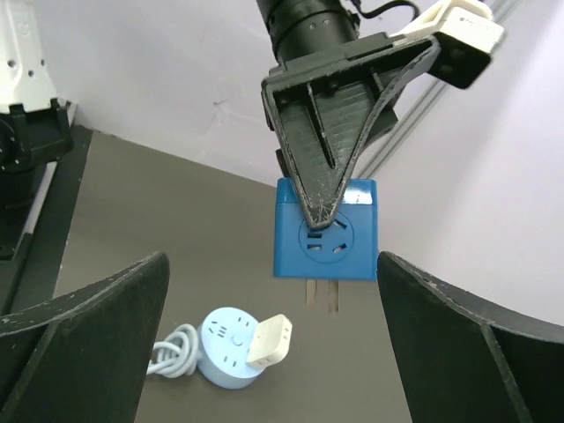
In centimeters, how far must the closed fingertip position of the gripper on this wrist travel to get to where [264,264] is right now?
48.8

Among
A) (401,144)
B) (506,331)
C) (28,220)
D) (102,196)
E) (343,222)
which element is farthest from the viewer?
(401,144)

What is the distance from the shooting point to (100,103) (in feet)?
2.330

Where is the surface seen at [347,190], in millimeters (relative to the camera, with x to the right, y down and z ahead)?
(38, -14, 198)

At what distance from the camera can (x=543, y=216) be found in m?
0.609

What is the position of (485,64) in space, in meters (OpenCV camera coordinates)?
(0.133, -0.098, 0.223)

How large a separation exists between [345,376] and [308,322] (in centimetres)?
9.9

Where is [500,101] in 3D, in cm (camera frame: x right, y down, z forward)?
(46.4, -23.9, 72.3)

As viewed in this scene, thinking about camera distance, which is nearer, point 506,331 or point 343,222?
point 506,331

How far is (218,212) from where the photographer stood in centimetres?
67.3

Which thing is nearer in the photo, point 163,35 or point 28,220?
point 28,220

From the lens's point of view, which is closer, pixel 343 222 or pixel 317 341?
pixel 343 222

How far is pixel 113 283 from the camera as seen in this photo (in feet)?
0.342

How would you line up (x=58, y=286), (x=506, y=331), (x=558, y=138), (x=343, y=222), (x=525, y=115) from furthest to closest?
(x=525, y=115) → (x=558, y=138) → (x=58, y=286) → (x=343, y=222) → (x=506, y=331)

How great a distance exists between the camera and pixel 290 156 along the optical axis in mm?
191

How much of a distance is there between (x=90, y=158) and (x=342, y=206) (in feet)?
1.799

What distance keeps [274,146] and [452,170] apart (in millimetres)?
427

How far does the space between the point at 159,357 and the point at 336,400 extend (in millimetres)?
263

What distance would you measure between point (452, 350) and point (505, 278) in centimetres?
67.0

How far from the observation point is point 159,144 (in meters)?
0.801

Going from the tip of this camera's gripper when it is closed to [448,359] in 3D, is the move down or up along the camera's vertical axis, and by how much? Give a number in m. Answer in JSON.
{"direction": "down", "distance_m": 0.018}

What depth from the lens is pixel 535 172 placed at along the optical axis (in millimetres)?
637

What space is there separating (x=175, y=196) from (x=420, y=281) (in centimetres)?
58.7

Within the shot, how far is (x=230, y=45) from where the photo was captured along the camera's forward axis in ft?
2.291

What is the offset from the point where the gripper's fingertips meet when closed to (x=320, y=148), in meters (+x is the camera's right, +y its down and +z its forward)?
(0.025, -0.057, 0.043)

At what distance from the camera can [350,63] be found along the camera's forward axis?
0.623ft

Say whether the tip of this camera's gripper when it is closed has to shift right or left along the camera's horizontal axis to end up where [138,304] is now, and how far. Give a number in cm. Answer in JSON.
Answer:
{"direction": "left", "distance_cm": 4.4}
